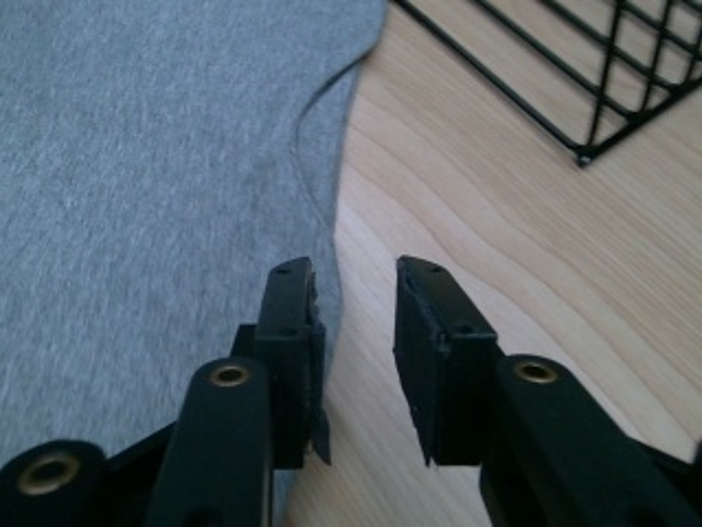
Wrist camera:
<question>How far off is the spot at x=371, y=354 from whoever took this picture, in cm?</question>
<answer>14.3 cm or so.</answer>
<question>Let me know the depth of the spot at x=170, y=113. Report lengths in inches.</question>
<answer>Somewhere near 6.8 in.</answer>
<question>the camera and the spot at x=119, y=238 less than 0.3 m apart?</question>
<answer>Yes</answer>
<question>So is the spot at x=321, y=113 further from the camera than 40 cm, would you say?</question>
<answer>No</answer>
